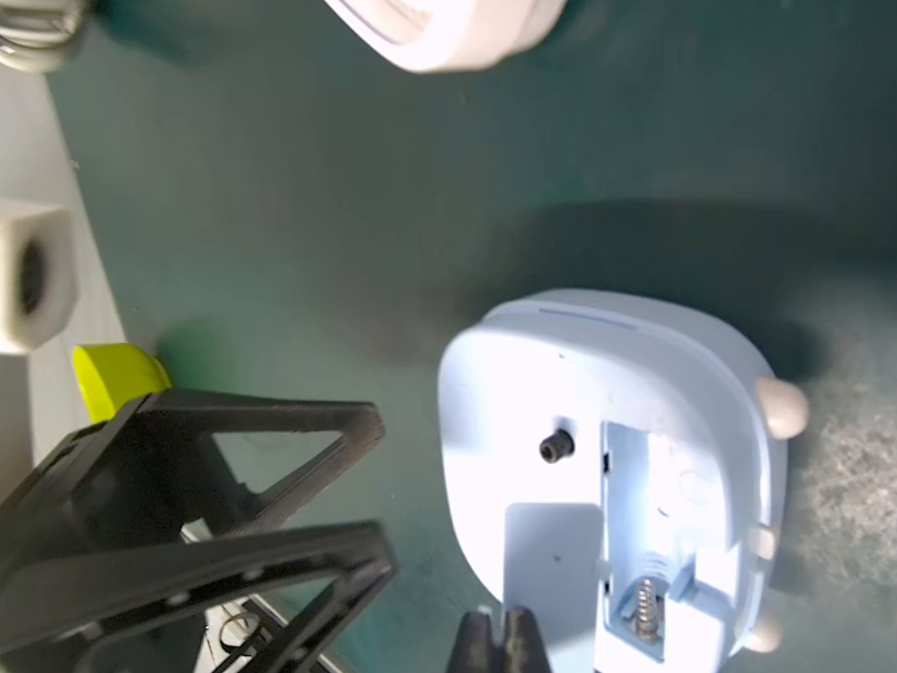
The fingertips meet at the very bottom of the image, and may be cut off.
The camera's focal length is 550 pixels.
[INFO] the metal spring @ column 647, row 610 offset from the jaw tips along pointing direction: 0.031 metres
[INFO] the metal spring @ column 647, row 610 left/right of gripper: right
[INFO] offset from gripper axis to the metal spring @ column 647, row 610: right by 0.040 metres; down by 0.030 metres
